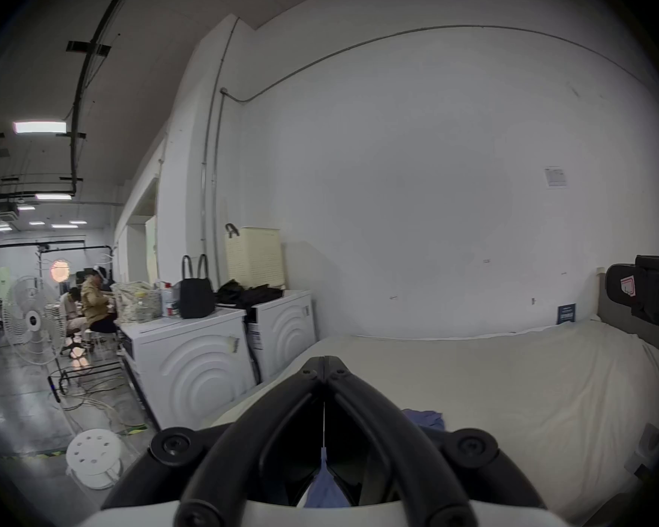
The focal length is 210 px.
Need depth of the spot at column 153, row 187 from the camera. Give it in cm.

Looks like 219.1cm.

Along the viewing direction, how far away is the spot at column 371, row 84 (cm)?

I'd estimate 136.0cm.

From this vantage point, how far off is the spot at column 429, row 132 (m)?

The camera is 1.209m from the spot at column 429, row 132.

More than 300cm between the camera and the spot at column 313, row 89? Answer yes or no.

no

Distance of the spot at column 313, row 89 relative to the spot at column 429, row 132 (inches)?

About 48.5in, straight-line.

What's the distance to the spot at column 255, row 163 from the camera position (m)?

The spot at column 255, row 163 sits about 1.993m away.

